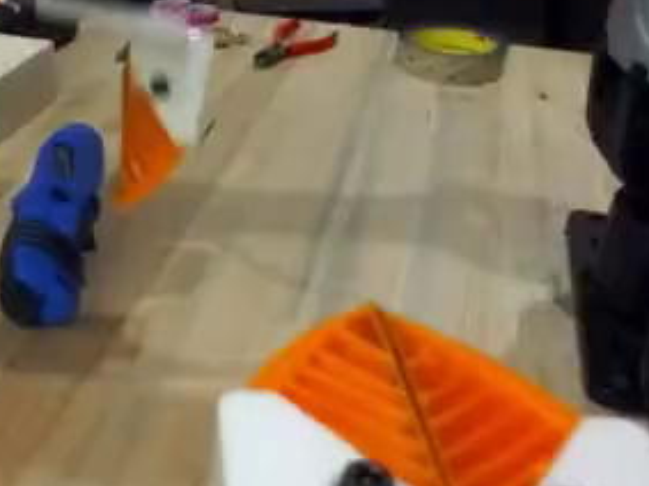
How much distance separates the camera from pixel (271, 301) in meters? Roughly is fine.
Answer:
From the lens, pixel (271, 301) is about 0.49 m away.
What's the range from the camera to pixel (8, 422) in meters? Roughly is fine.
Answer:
The camera depth at pixel (8, 422) is 0.38 m.
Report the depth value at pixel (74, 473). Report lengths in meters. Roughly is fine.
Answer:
The camera is separated from pixel (74, 473) by 0.36 m.
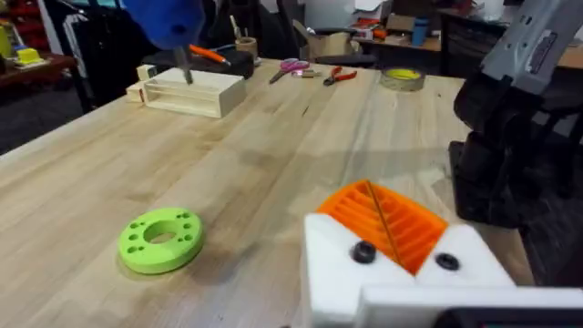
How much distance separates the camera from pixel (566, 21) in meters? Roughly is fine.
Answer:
From the lens, pixel (566, 21) is about 0.33 m away.
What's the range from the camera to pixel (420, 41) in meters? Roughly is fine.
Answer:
The camera depth at pixel (420, 41) is 1.90 m.
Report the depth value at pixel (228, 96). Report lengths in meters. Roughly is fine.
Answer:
The camera is separated from pixel (228, 96) by 0.67 m.
